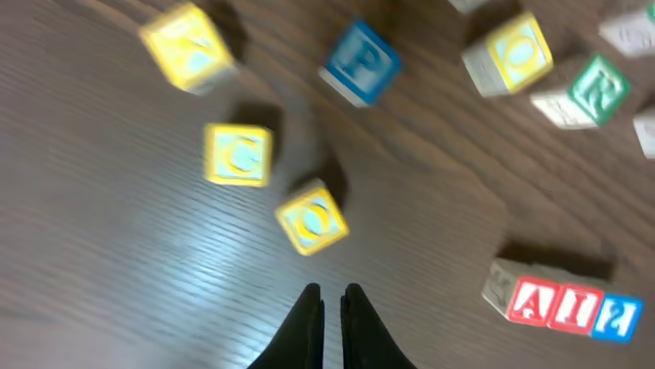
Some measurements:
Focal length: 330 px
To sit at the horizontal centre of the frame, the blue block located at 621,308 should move left.
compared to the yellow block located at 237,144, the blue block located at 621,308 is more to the right in this shot.
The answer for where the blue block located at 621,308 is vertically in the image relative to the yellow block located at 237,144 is down.
